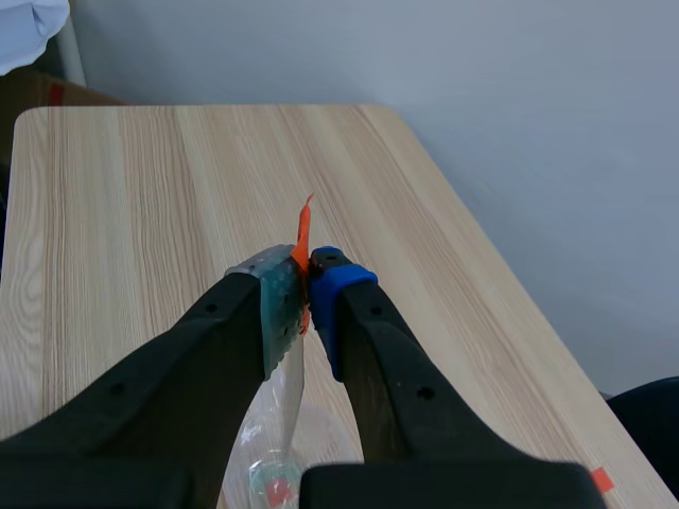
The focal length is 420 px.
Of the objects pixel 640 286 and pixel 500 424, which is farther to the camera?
pixel 640 286

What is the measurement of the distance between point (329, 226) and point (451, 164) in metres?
0.387

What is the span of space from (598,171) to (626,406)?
445mm

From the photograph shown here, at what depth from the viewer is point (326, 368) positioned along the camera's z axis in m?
0.433

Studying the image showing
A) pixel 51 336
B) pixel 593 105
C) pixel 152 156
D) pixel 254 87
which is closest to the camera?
pixel 51 336

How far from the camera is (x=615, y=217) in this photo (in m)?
0.825

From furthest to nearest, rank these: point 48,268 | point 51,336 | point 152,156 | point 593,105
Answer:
point 593,105
point 152,156
point 48,268
point 51,336

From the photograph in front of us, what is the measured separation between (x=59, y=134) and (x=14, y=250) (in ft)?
0.630

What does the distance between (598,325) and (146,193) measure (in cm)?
107.5

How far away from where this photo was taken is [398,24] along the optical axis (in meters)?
0.674

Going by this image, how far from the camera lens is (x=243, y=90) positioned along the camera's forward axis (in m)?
0.809

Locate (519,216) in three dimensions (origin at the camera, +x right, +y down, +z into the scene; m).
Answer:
(0.368, -0.076, 0.879)

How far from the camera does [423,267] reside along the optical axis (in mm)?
552

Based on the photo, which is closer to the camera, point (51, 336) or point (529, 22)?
point (51, 336)

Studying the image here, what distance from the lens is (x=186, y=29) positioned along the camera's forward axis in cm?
74.1

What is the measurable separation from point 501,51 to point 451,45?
8.1 centimetres

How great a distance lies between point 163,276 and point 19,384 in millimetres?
156

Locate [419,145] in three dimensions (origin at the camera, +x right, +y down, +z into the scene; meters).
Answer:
(0.129, -0.187, 0.728)

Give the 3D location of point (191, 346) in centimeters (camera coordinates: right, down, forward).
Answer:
(-2.8, 1.7, 7.4)

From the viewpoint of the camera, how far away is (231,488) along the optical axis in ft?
1.133

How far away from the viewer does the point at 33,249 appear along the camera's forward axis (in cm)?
43.3

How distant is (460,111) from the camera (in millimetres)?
754

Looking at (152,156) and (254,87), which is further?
(254,87)
